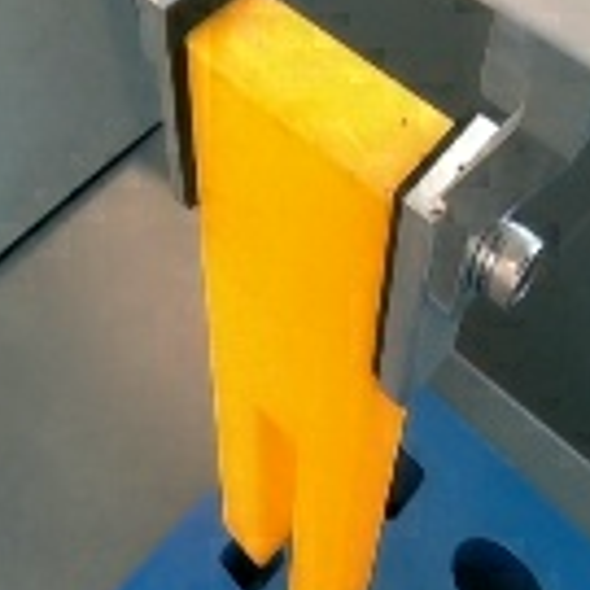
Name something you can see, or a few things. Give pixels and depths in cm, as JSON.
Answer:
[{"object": "block", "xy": [303, 347], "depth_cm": 14.8}]

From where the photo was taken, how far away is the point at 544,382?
1.280 feet

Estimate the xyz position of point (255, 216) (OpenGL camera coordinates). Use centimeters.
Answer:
(-0.8, 1.2, -13.9)

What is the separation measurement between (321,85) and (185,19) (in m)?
0.028

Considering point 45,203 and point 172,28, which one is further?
point 45,203

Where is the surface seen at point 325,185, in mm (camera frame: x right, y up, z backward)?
(5, 14, -120)

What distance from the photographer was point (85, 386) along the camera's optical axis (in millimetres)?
403

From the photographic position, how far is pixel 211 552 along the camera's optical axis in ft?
0.974

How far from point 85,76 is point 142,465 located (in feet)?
0.788

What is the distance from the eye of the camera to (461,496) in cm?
31.4

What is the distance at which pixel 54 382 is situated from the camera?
40.5 cm

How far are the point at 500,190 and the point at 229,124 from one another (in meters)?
0.052

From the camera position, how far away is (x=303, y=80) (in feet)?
0.407

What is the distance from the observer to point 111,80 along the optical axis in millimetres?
515

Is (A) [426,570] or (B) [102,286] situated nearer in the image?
(A) [426,570]

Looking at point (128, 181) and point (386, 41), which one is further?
point (128, 181)

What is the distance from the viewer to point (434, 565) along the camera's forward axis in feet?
0.970

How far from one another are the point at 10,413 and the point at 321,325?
311 millimetres
